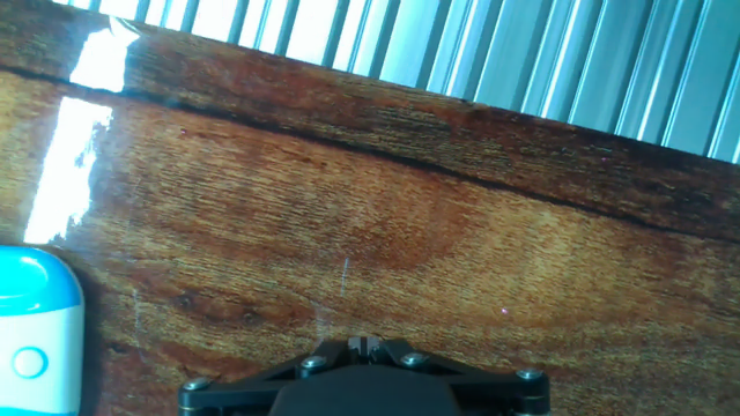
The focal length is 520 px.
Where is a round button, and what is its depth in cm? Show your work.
Pixel: (29, 358)
Edges: (13, 362), (47, 362)
Apparent size = 47 - 13 = 34 px
Real size ≈ 2.6 cm
Distance from the camera = focal length * real size / apparent size = 520 * 2.6 / 34 = 39.8 cm
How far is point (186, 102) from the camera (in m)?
0.433
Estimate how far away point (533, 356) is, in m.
0.434
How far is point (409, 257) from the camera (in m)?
0.434
